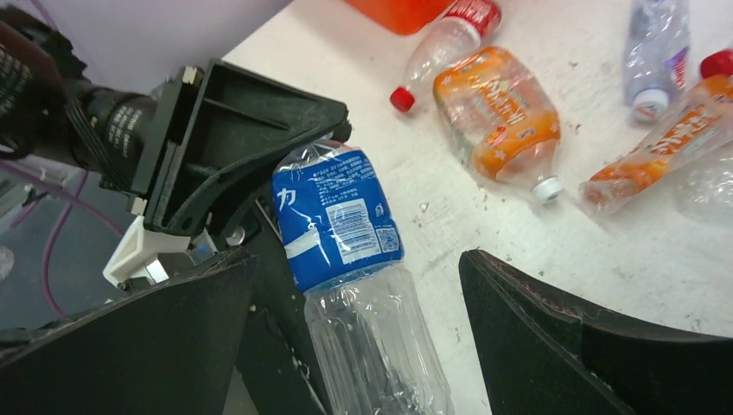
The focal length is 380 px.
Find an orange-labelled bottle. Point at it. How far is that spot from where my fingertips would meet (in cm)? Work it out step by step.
Where the fingertips would meet: pixel (356, 253), depth ≈ 14.9 cm
Orange-labelled bottle: pixel (497, 108), depth ≈ 42.3 cm
Forward = object depth - fingertip depth = 42.3 - 14.9 = 27.4 cm
Right of the fingertips ≈ 15.4 cm
Down from the fingertips ≈ -12.9 cm
Total distance = √(forward² + right² + down²) = √(27.4² + 15.4² + (-12.9)²) = 34.0 cm
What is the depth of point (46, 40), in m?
0.24
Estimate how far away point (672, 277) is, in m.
0.38
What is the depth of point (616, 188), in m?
0.36
